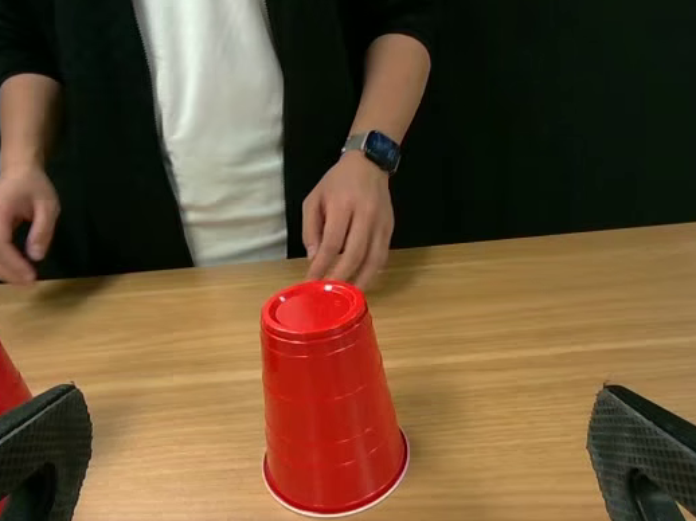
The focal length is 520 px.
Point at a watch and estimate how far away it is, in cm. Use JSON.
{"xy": [379, 148], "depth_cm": 54.7}
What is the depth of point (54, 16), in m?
0.615
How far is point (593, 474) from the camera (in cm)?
30.5
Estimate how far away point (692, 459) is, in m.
0.067
